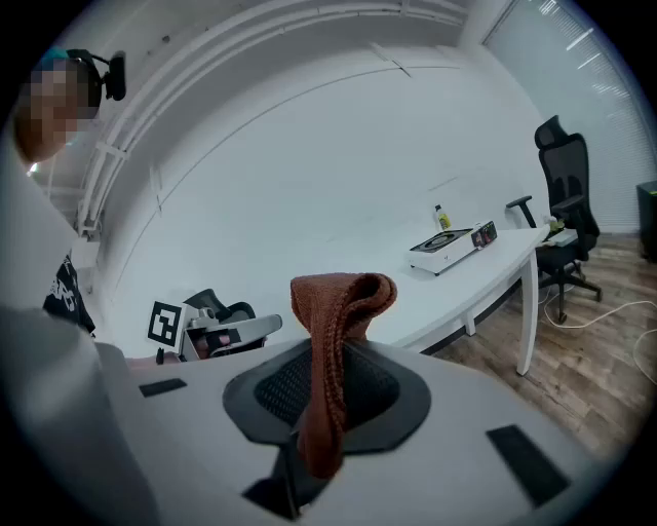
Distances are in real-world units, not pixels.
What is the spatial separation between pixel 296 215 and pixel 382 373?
3.065 ft

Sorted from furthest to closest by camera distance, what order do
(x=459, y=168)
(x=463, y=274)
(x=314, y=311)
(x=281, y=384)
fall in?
(x=459, y=168) → (x=463, y=274) → (x=314, y=311) → (x=281, y=384)

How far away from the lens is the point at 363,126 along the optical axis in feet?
2.683

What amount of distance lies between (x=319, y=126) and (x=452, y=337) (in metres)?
1.806

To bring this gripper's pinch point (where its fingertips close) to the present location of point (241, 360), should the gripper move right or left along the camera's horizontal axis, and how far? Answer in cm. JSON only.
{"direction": "left", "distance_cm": 3.8}

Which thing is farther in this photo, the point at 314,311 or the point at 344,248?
the point at 344,248

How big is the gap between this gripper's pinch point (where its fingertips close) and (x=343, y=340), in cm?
2.4

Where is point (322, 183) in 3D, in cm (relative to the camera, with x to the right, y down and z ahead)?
(-4.6, -48.0, 87.4)

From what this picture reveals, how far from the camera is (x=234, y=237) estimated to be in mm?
937

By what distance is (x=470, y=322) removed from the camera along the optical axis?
2.968ft

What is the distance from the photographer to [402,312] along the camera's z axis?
1.396 ft

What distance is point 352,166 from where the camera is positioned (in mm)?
853

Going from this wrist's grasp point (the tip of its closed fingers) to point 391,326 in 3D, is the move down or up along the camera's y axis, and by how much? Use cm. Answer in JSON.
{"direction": "down", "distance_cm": 12.3}

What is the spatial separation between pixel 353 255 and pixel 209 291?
785mm

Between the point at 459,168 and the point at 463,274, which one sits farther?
the point at 459,168

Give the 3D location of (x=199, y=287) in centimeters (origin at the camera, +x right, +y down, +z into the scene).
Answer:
(-102.4, 19.1, 99.5)

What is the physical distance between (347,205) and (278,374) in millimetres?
914

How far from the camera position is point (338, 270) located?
923mm

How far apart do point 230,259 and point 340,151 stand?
3.319 feet

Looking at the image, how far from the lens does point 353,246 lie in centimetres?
90.2

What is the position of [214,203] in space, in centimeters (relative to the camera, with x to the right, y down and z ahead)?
(-83.7, -42.4, 92.2)

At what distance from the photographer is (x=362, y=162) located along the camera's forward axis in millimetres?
847

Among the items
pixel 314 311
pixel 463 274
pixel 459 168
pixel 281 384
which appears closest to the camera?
pixel 281 384

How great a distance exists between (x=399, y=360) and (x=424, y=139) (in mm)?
1310

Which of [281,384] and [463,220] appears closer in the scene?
[281,384]

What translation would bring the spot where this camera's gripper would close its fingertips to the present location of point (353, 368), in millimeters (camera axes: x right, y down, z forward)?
(21, 9, -26)

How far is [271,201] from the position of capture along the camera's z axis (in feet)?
2.955
